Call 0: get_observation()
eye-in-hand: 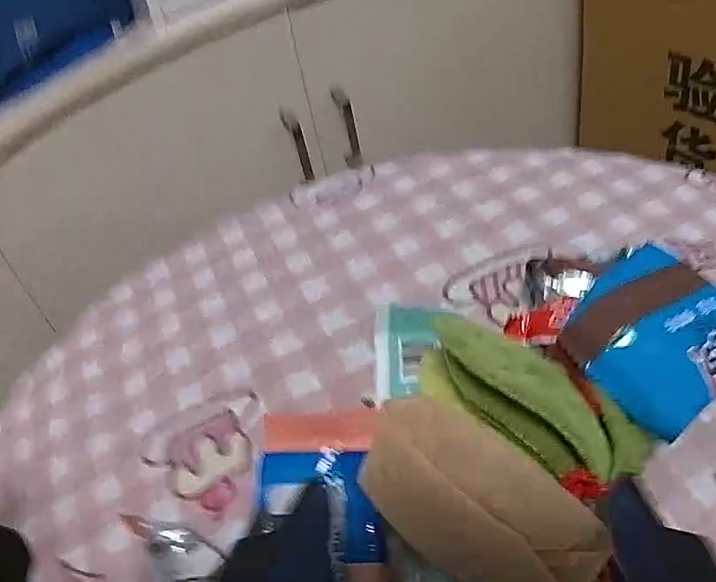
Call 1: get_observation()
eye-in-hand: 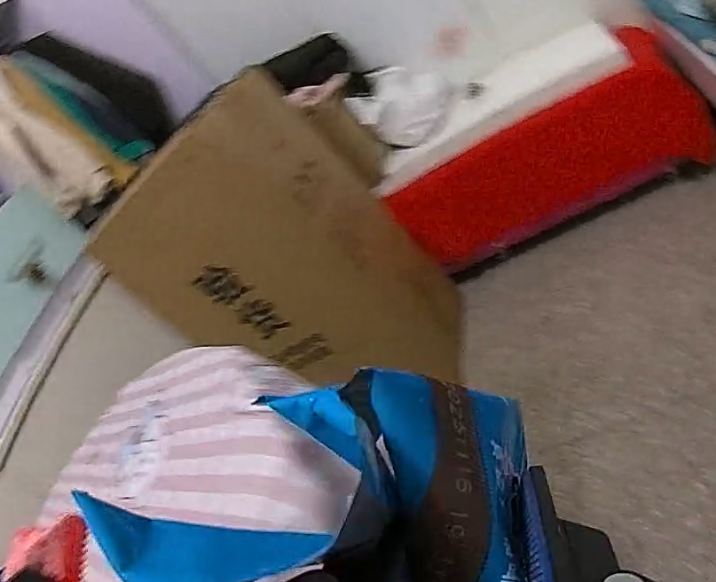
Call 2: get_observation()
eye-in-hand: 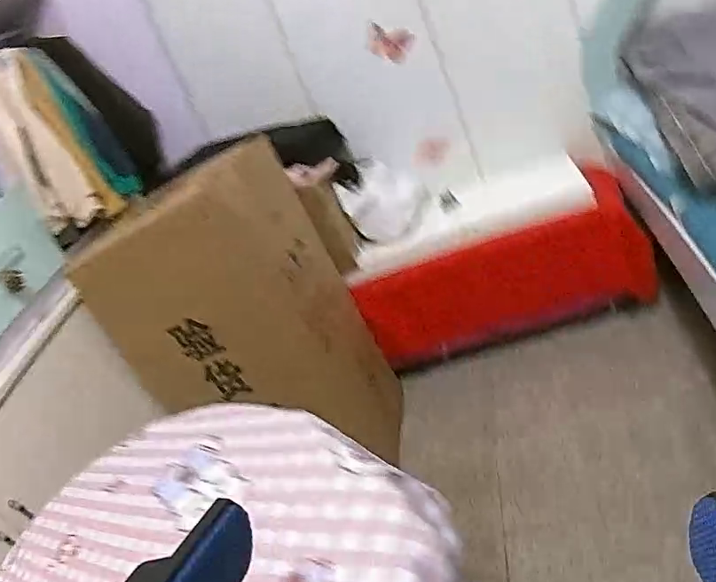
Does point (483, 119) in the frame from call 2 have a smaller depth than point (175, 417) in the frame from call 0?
No
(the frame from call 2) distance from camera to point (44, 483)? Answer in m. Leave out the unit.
0.899
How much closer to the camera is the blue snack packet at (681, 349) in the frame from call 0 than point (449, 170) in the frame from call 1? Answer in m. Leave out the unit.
1.119
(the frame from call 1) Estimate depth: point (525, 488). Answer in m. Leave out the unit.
0.102
